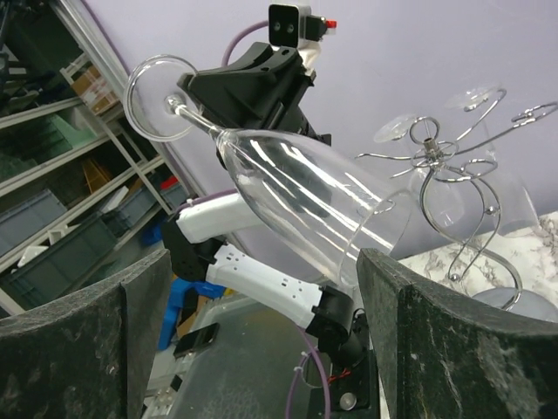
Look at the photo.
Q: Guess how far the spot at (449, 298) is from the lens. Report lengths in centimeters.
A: About 8.8 cm.
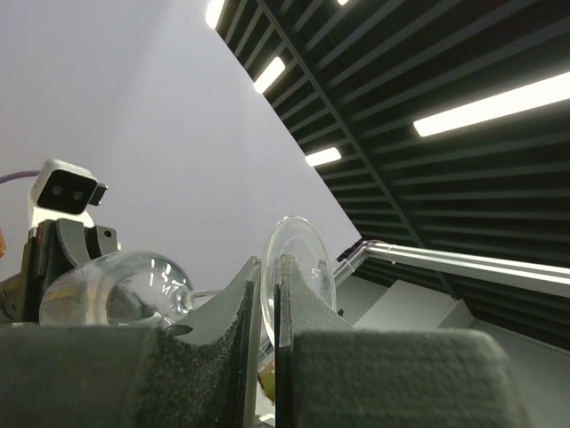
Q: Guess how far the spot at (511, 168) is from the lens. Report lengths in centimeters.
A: About 204.6 cm.
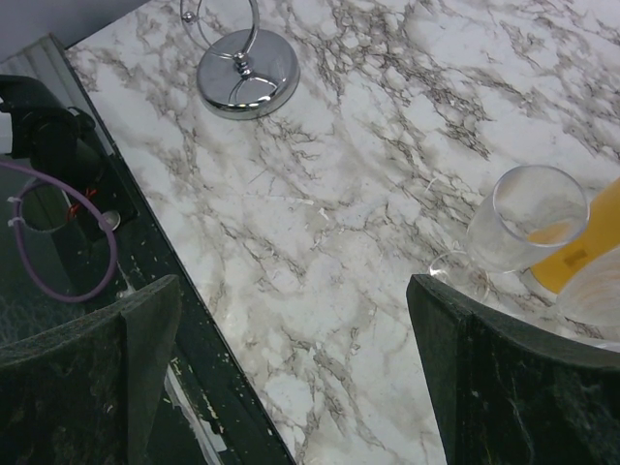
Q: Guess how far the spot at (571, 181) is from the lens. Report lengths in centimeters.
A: About 22.2 cm.
